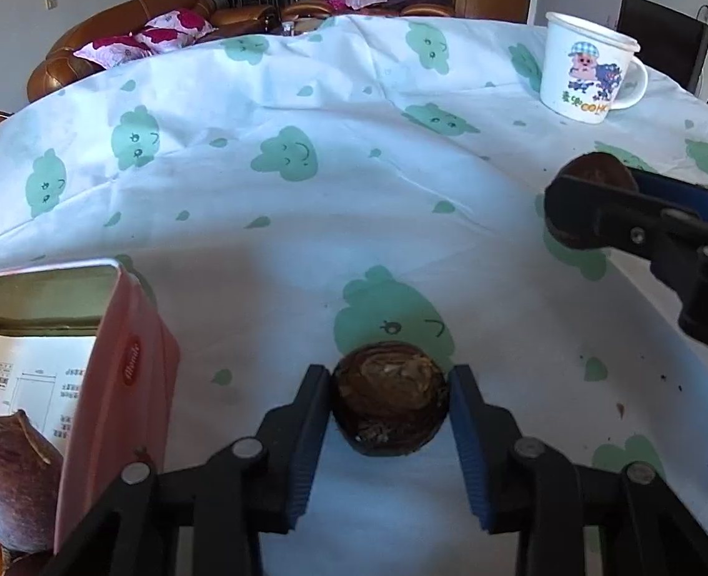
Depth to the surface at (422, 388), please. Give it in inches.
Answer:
~4.3in
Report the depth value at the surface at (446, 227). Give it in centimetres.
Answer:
~19.3cm
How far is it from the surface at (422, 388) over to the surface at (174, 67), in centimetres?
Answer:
~31.8cm
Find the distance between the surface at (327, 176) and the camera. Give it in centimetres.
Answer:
~22.5cm
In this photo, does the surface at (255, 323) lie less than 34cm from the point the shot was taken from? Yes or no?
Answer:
yes
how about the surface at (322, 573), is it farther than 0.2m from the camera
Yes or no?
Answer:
no
